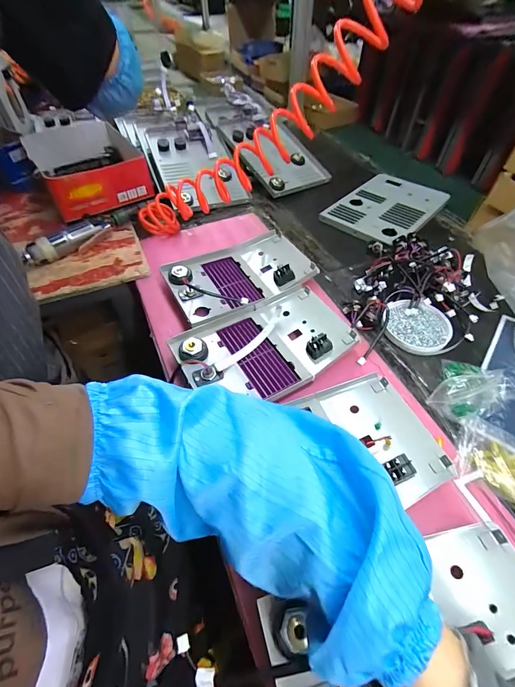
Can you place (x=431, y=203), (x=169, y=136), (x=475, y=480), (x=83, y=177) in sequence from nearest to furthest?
(x=475, y=480) → (x=83, y=177) → (x=431, y=203) → (x=169, y=136)

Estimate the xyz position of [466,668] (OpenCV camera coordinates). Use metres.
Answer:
(0.118, 0.184, 0.182)

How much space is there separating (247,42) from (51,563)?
230.0cm

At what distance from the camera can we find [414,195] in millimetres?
756

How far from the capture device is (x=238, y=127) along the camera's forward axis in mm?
900

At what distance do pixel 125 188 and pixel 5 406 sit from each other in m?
0.679

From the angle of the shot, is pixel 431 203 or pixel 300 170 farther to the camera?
pixel 300 170

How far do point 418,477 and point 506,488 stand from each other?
9.6 centimetres

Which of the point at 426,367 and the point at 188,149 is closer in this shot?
the point at 426,367

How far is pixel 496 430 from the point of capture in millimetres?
385

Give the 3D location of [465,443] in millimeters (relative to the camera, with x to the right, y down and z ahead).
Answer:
(238, 115, 369)

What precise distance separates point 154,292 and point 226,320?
167 mm

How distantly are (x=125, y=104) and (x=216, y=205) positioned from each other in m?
0.263

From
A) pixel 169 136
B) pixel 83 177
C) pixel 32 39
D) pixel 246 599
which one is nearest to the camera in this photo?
pixel 246 599

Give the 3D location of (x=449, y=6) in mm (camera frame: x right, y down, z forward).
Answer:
(566, -993, 949)

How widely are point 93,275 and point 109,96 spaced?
290 mm

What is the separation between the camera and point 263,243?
0.611 meters

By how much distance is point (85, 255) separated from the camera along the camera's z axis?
62.0 cm

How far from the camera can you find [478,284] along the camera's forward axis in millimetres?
579

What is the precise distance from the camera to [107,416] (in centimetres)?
20.5

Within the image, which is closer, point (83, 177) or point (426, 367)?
point (426, 367)

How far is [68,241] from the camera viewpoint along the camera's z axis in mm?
602

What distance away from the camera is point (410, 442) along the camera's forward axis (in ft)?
1.183
